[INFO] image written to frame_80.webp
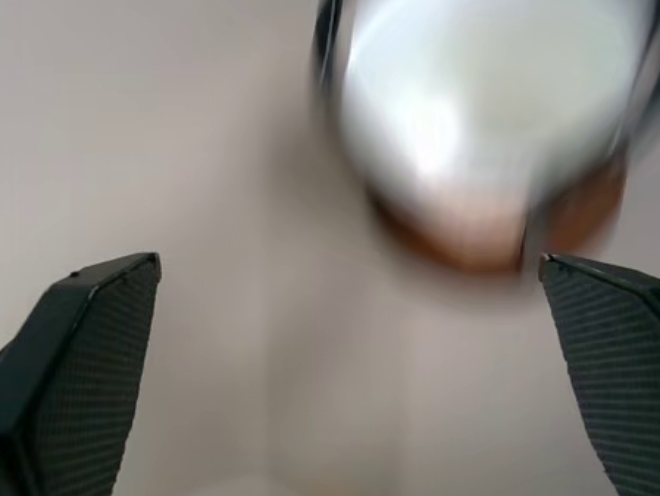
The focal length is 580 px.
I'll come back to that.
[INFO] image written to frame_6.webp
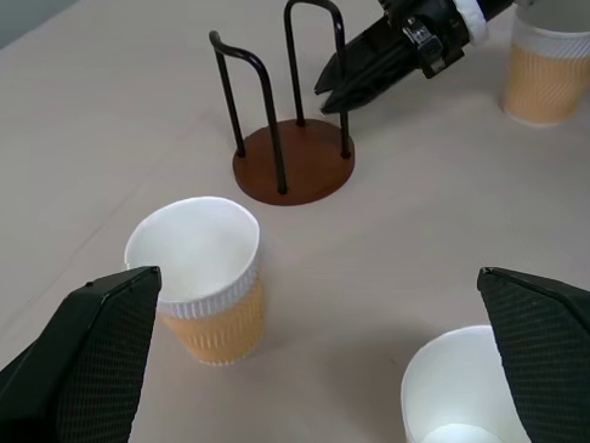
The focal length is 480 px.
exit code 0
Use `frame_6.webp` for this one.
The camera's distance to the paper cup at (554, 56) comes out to 14.3 in.
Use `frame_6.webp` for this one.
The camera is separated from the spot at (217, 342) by 10.4 in.
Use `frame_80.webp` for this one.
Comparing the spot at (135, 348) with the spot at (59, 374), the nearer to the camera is the spot at (59, 374).
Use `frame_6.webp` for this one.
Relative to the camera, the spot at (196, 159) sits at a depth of 17.4 in.
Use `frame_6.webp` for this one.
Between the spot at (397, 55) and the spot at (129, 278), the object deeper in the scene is the spot at (397, 55).
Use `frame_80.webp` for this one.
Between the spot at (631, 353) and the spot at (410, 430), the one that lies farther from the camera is the spot at (410, 430).
